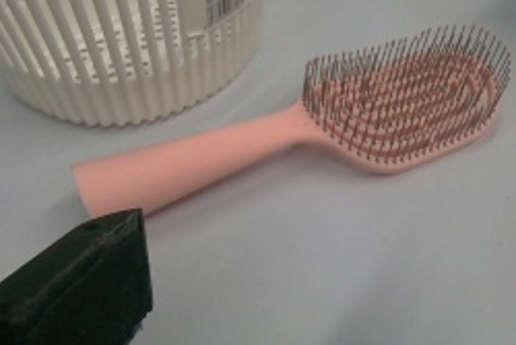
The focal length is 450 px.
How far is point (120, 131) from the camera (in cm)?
22.6
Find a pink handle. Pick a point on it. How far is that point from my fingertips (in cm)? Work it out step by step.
Where the fingertips would meet: at (360, 226), depth ≈ 11.4 cm
Pink handle: at (143, 178), depth ≈ 18.0 cm
Forward = object depth − fingertip depth = 18.0 − 11.4 = 6.6 cm
Right of the fingertips ≈ -8.2 cm
Down from the fingertips ≈ -1.5 cm
Total distance = √(forward² + right² + down²) = √(6.6² + (-8.2)² + (-1.5)²) = 10.6 cm
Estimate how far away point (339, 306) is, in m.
0.18
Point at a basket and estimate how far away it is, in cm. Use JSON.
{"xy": [116, 29], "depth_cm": 18.9}
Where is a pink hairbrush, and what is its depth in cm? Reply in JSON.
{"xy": [399, 100], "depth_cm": 24.5}
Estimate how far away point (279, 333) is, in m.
0.17
